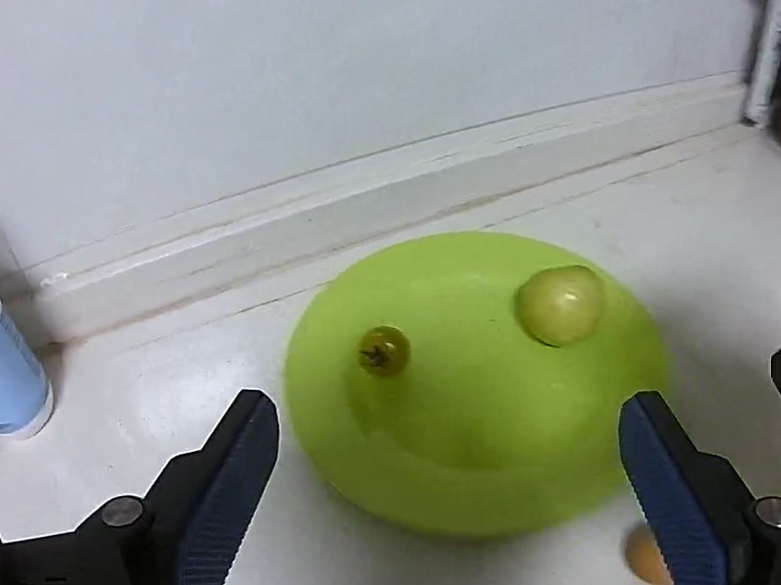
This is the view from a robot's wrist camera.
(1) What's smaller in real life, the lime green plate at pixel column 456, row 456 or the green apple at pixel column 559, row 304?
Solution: green apple
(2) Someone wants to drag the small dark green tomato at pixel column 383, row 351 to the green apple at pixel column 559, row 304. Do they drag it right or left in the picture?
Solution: right
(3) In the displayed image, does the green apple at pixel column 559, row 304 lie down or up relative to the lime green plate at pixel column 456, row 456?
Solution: up
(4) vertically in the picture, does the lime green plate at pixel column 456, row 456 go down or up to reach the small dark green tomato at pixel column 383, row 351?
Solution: up
